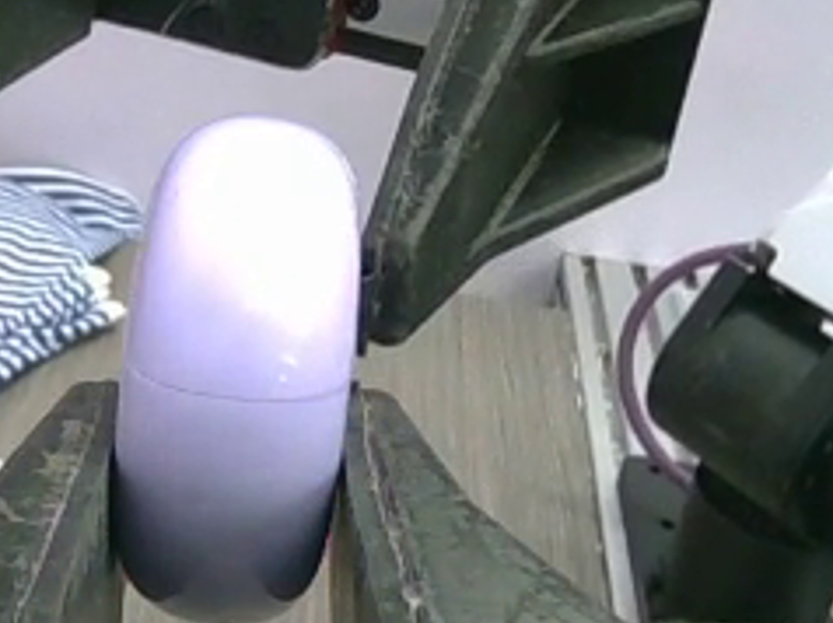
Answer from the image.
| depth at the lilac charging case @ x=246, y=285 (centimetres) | 11.6 |
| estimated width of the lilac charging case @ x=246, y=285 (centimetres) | 1.9 |
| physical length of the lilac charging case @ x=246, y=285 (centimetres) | 4.6 |
